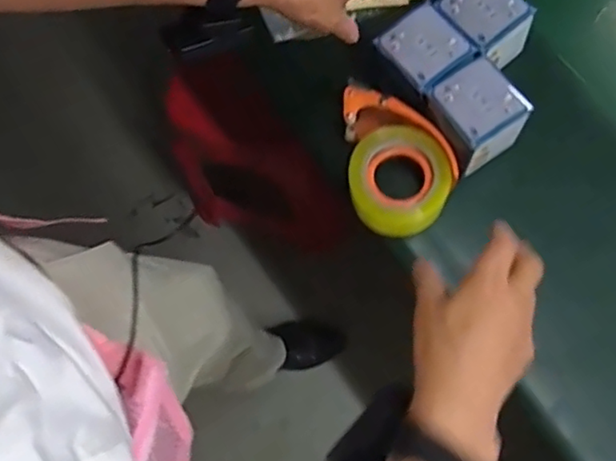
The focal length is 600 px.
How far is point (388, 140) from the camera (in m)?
0.623
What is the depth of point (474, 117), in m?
0.608
